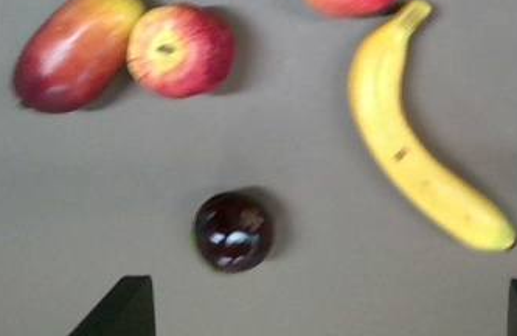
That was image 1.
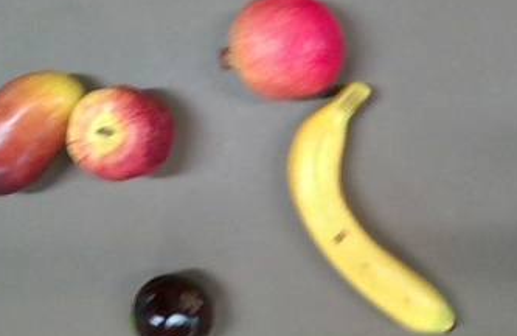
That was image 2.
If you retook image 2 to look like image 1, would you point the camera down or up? down
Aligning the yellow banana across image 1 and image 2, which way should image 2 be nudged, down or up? up
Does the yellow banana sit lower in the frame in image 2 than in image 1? yes
